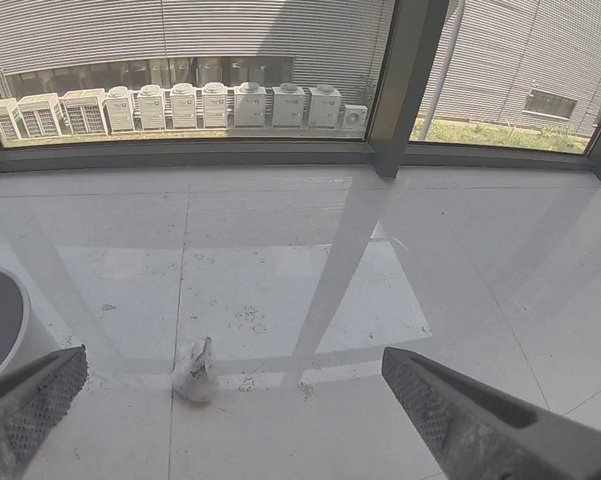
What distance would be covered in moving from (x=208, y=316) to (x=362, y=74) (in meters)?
0.88

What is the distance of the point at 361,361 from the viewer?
2.099 feet

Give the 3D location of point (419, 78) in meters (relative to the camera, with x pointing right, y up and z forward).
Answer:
(0.364, 0.455, 0.837)

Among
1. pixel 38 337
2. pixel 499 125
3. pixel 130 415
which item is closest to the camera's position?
pixel 38 337

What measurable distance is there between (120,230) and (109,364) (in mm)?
372

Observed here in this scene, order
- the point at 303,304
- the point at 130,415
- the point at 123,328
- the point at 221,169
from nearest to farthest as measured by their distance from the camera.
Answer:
1. the point at 130,415
2. the point at 123,328
3. the point at 303,304
4. the point at 221,169

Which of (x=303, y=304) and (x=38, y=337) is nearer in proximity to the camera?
(x=38, y=337)

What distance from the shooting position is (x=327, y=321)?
2.263ft

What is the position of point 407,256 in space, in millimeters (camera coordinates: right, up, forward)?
(288, -48, 850)

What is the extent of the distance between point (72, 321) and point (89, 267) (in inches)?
5.89

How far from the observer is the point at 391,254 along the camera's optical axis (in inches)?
33.41

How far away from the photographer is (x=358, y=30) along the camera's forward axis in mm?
863

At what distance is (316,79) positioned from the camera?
3.130 ft

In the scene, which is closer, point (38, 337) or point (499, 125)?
point (38, 337)

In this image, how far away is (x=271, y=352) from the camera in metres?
0.62

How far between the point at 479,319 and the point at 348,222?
1.403ft

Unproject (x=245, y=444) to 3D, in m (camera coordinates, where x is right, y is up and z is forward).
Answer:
(-0.082, -0.359, 0.499)

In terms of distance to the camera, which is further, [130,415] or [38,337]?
[130,415]

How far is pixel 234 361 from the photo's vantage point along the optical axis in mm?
596

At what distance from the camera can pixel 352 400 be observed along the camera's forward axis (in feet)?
1.92

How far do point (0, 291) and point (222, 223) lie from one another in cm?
55.4

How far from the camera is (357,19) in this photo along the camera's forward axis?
2.751 ft

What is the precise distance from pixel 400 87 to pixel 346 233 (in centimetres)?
47.7
